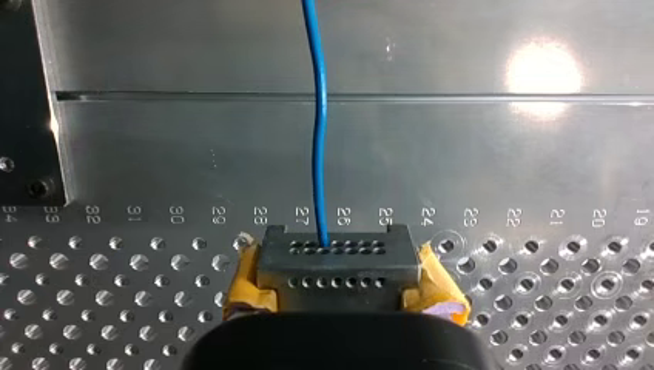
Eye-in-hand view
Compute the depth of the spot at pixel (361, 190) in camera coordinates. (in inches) Estimated at 8.5 in.
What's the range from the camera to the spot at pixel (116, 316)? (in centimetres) Its depth is about 23.9 cm.
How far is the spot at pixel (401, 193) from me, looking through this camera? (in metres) 0.217 m or so.
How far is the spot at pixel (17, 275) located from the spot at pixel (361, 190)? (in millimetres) 176 mm
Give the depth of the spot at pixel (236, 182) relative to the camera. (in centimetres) Close to 21.7 cm.
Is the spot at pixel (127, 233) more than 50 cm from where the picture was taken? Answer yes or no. no
